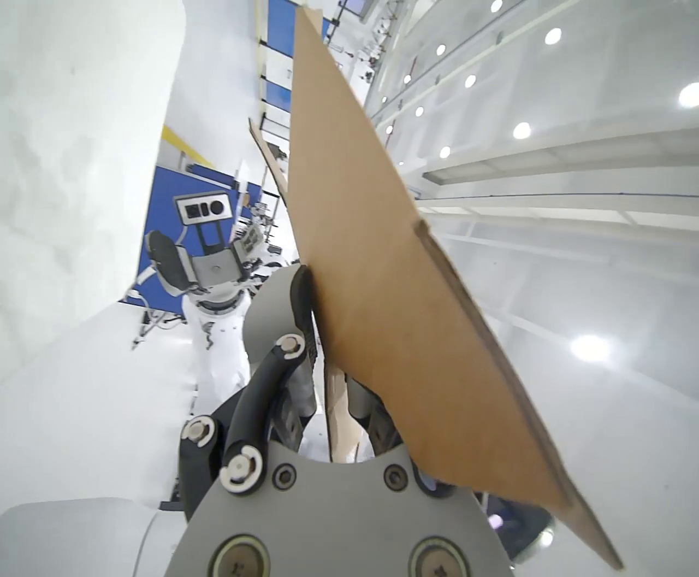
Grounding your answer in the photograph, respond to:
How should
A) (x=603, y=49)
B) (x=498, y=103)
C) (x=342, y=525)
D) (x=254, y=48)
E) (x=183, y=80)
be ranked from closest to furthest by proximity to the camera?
1. (x=342, y=525)
2. (x=183, y=80)
3. (x=603, y=49)
4. (x=254, y=48)
5. (x=498, y=103)

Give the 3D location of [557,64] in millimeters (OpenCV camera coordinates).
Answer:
(3146, -3354, 3401)

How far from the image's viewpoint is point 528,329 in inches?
171.84

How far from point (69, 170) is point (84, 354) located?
207.7 cm

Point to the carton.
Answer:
(381,305)

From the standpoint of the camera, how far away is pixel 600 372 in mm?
3405

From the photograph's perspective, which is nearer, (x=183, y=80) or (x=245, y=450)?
(x=245, y=450)

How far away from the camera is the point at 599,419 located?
129.52 inches

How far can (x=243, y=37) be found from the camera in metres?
3.22

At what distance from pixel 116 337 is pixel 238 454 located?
2826 mm

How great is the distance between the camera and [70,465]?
1731 mm

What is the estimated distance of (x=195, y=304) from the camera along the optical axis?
369 millimetres

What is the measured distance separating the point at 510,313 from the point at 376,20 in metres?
6.95

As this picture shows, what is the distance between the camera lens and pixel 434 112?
19.028 ft

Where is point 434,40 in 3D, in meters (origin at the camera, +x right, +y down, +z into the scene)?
(2.048, -5.584, 5.342)

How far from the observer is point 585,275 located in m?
3.75

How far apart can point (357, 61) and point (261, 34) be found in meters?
3.65

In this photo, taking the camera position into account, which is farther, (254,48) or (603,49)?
(254,48)
